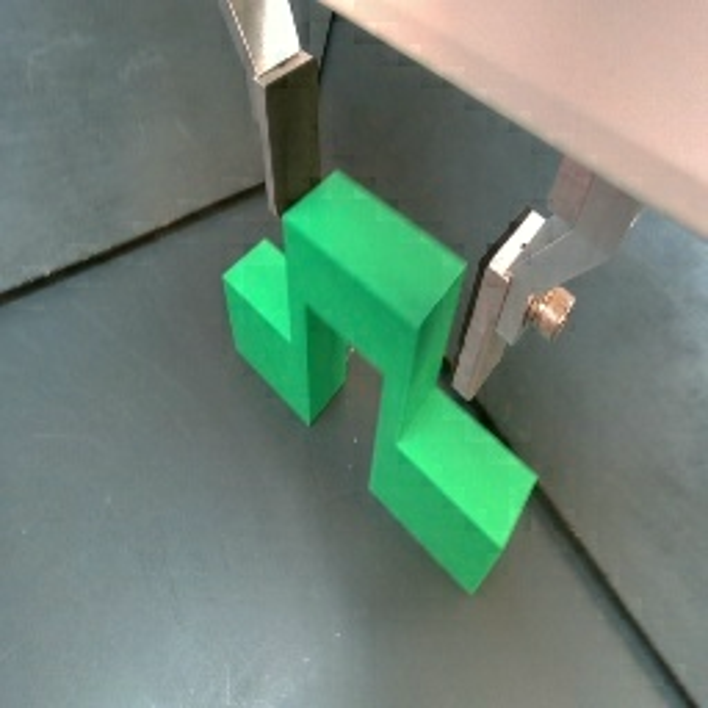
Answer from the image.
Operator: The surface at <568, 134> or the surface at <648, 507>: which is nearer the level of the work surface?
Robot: The surface at <648, 507>.
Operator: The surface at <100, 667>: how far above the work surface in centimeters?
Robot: ~0.0cm.
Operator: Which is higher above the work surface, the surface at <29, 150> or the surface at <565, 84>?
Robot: The surface at <565, 84>.
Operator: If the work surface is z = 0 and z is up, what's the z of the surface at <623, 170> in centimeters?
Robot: ~16.8cm.
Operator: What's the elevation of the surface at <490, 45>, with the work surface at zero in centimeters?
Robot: ~17.3cm.
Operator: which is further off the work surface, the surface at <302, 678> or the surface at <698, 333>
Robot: The surface at <698, 333>.
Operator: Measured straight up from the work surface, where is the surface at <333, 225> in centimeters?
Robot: ~10.0cm.
